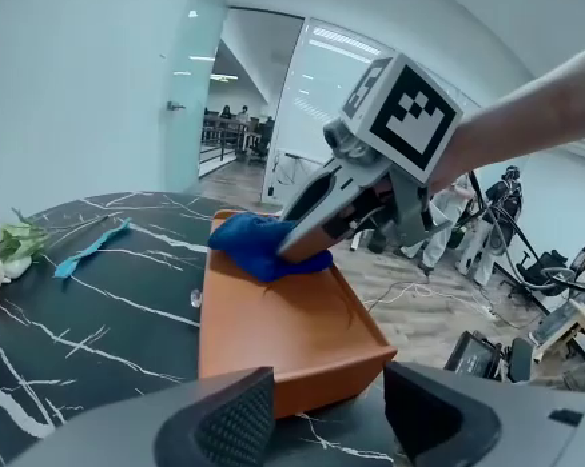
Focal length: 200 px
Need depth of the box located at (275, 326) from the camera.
about 4.8 inches
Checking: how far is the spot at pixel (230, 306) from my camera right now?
about 5.1 inches
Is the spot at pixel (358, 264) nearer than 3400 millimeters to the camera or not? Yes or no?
yes
